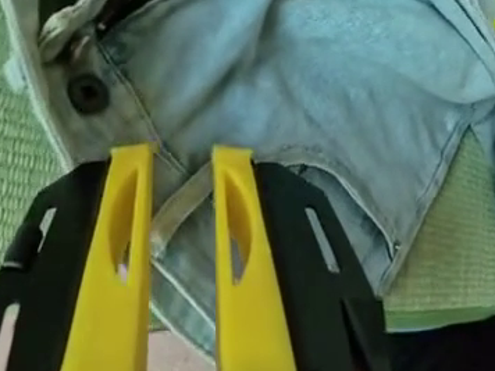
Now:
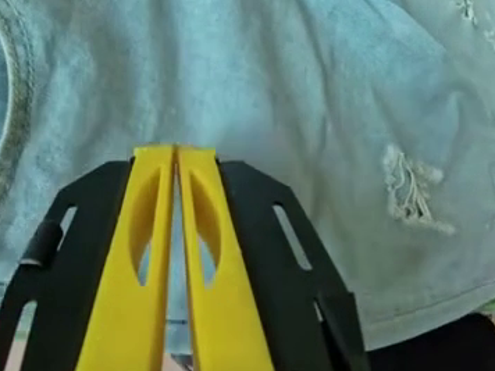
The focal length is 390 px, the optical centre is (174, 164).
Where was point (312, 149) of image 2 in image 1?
[341, 146]
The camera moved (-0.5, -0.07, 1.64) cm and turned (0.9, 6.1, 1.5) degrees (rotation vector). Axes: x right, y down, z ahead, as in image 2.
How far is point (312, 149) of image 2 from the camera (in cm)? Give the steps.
Same point in image 1: (341, 146)
Lens distortion: too large to triangulate
Estimated depth ~ 27.7 cm
